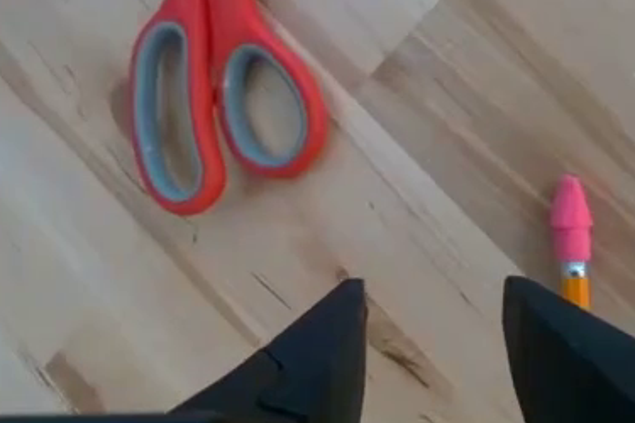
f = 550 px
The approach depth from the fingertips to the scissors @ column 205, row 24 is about 4.2 in.
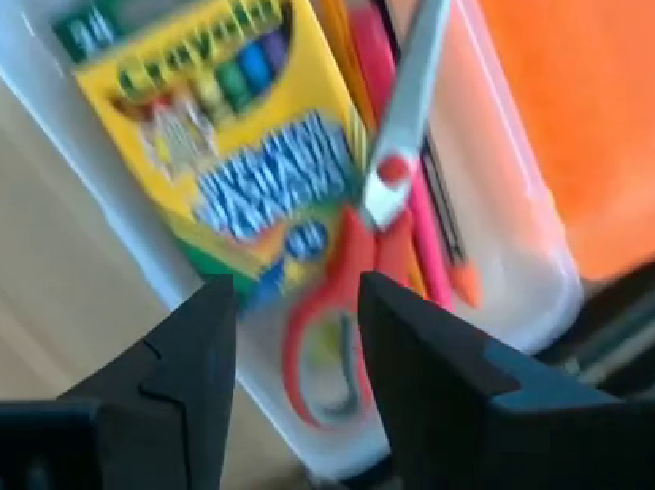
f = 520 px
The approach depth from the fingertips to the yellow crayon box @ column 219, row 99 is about 2.4 in.
